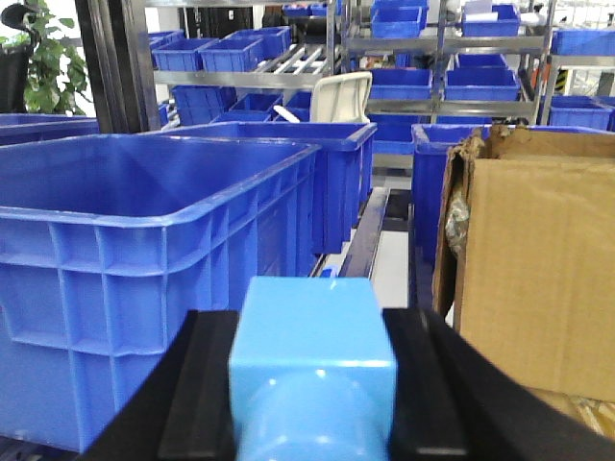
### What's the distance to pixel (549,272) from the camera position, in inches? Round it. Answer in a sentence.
The camera is separated from pixel (549,272) by 13 in.

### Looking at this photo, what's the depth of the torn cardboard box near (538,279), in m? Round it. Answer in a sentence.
In this image, the depth of the torn cardboard box near (538,279) is roughly 0.32 m.

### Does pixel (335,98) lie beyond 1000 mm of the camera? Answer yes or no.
Yes

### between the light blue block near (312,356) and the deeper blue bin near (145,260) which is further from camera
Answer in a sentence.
Ranking the light blue block near (312,356) and the deeper blue bin near (145,260) by depth, the farther comes out as the deeper blue bin.

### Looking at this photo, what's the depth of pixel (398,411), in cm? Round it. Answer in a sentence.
Seen from the camera, pixel (398,411) lies at a depth of 8 cm.

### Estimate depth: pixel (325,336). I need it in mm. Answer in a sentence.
The estimated depth of pixel (325,336) from the camera is 96 mm.

